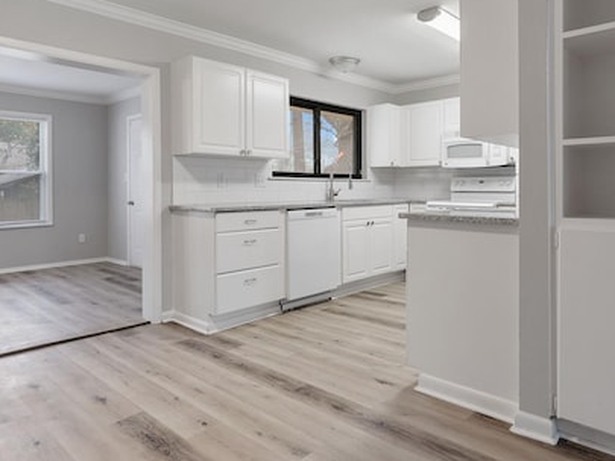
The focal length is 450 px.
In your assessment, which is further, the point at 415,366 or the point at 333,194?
the point at 333,194

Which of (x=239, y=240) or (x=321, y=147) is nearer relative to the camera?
(x=239, y=240)

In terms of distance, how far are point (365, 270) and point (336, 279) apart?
1.43 ft

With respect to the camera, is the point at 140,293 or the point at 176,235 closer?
the point at 176,235

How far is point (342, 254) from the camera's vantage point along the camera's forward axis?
432 cm

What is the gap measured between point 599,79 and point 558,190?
61 centimetres

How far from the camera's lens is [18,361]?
9.99 feet

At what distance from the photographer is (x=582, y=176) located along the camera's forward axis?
1919 mm

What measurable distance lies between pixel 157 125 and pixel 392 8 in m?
2.04

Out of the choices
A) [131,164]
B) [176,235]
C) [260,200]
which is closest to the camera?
[176,235]

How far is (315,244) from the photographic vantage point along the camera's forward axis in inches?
159

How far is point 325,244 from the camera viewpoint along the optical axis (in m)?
4.13

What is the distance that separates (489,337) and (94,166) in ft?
21.1

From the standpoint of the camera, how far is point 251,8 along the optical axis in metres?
3.40

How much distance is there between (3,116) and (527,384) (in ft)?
22.1

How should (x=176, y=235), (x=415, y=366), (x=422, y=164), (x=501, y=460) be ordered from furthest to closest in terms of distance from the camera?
(x=422, y=164) → (x=176, y=235) → (x=415, y=366) → (x=501, y=460)

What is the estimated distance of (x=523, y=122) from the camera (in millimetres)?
1783

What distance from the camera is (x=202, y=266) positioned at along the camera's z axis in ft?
11.5

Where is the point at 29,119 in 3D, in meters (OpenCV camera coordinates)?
(-3.65, -1.50, 6.33)

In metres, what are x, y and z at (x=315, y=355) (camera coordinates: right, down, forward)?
(0.06, 0.78, 2.91)

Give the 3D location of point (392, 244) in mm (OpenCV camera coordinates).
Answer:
(930, 148, 4860)

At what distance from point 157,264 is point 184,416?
1.73 metres

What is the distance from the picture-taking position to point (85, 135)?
22.2ft
